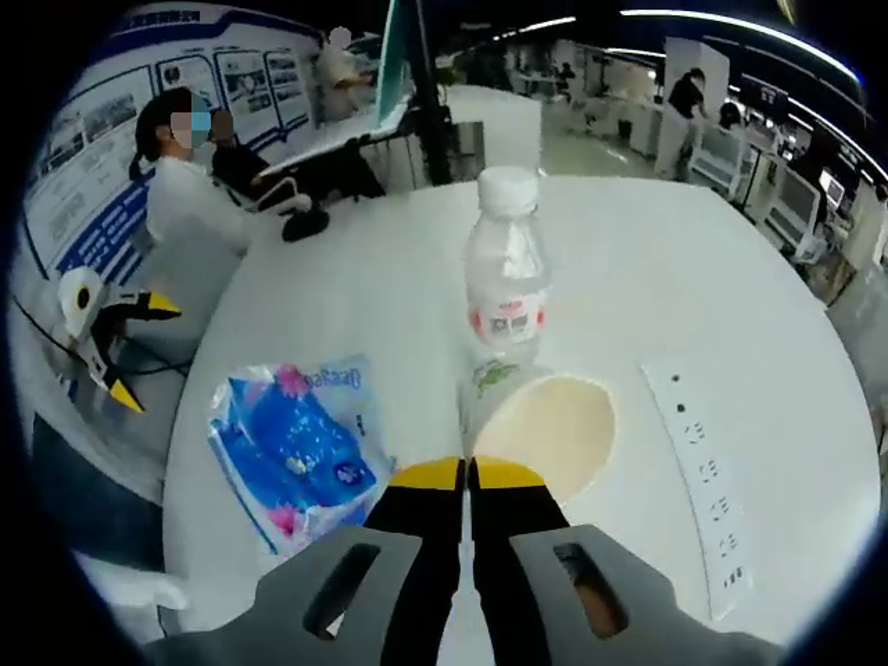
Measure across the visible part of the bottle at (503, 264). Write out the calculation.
Physical size ≈ 5.2 cm
Edges: (465, 264), (548, 264)
Apparent size = 548 − 465 = 83 px
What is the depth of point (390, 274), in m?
0.369
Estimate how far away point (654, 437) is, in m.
0.206
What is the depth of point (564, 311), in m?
0.306
